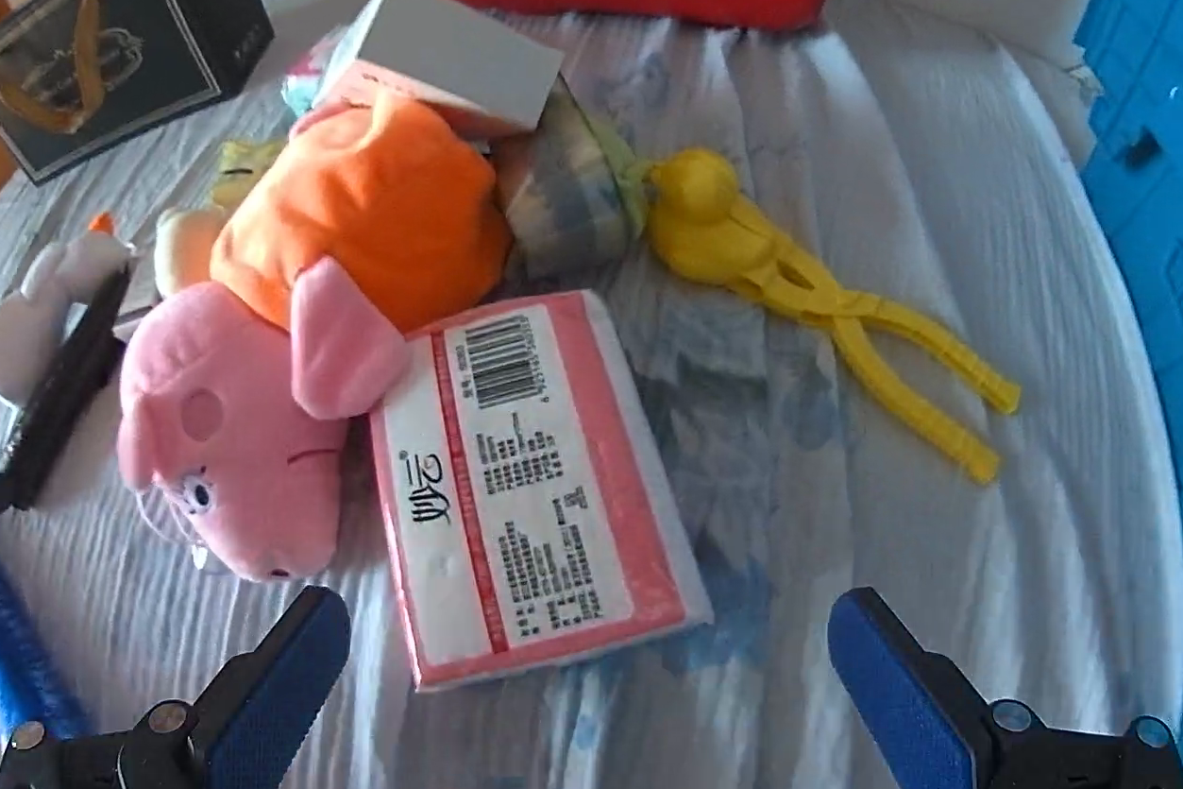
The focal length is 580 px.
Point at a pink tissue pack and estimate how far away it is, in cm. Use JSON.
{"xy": [535, 537], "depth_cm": 15.8}
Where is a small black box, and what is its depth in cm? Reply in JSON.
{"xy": [168, 8], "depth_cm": 25.5}
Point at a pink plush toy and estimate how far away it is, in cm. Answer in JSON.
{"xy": [236, 409], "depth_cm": 16.8}
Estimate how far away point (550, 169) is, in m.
0.201
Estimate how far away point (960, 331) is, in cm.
23.3
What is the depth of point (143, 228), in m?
0.291
